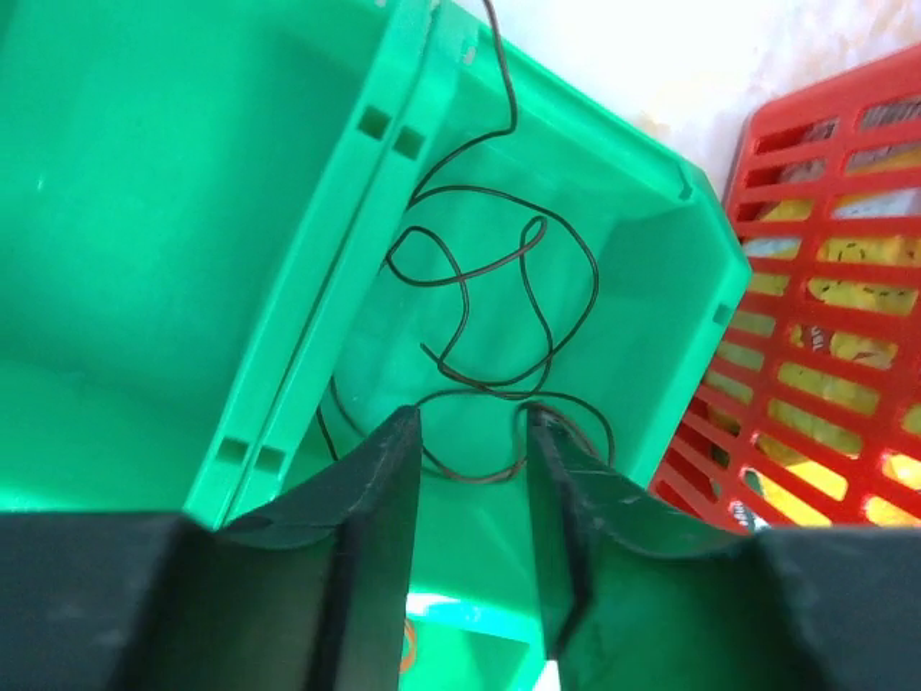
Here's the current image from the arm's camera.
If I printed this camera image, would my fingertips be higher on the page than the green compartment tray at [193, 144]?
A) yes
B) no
B
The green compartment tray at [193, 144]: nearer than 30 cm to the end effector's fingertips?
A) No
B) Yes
B
